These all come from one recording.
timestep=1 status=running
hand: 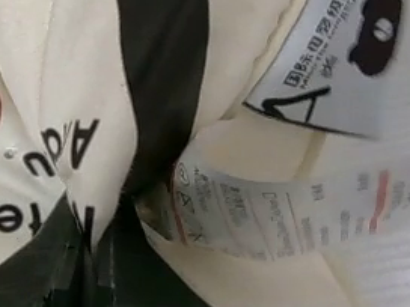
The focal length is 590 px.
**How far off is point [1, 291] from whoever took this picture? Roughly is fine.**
~3 inches.

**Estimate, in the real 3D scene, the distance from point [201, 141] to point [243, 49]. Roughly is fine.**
~1 inch.

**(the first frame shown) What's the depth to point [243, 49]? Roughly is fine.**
~5 inches.

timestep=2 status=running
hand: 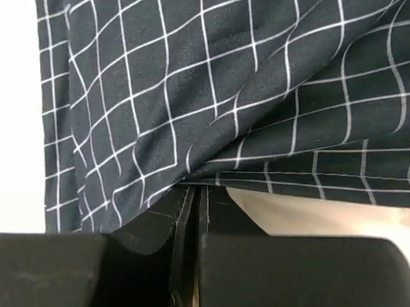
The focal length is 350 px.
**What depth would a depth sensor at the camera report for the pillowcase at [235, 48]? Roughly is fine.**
~5 inches.

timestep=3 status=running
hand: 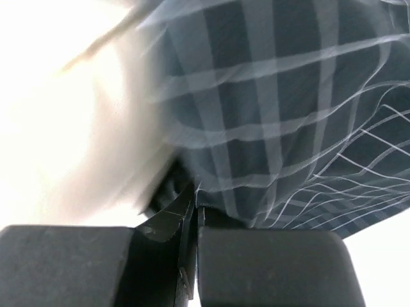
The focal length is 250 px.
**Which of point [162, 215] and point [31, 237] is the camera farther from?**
Point [162, 215].

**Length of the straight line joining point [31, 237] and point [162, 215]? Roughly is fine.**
~2 inches.

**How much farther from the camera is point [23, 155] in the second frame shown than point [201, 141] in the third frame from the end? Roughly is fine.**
2 inches.

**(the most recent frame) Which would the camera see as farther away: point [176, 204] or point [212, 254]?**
Point [176, 204].

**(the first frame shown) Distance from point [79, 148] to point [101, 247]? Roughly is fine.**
~1 inch.

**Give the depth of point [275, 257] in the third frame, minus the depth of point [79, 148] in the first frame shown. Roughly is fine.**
-4 inches.

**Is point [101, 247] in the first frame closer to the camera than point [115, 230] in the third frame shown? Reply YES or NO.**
NO.

